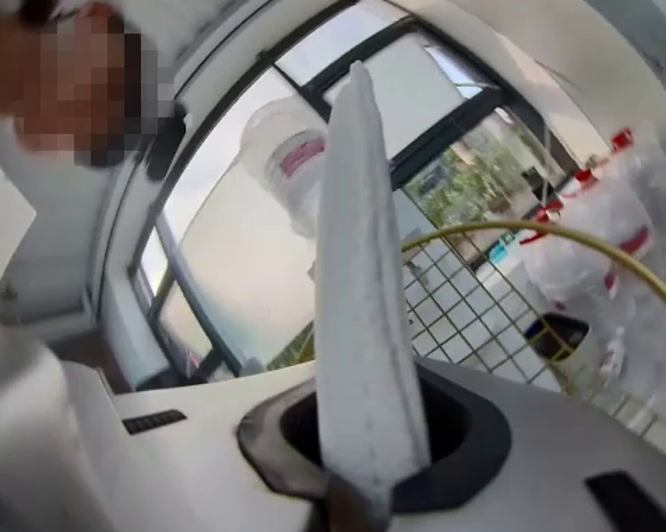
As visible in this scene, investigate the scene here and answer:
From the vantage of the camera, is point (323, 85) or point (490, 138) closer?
point (490, 138)

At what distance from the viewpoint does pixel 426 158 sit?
3.029ft

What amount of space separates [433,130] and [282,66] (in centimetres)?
120.9

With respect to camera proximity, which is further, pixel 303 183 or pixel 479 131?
pixel 479 131

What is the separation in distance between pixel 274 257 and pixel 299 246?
0.659 ft

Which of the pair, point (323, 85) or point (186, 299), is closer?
point (323, 85)

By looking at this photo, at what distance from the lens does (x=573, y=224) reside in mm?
377

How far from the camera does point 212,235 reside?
61.20 inches

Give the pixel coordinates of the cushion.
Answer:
(363, 293)

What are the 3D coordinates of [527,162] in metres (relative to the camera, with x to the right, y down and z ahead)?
(1.155, -0.636, 0.850)

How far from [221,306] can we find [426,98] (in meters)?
2.04

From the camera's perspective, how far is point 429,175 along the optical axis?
1.06m

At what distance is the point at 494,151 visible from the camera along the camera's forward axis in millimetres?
911

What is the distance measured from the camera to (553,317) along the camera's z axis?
0.47 metres

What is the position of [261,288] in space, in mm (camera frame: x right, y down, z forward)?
(-491, 154, 1454)

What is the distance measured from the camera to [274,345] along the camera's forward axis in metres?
1.50

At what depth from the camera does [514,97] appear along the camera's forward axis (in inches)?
25.69

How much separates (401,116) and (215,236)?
60.11 inches
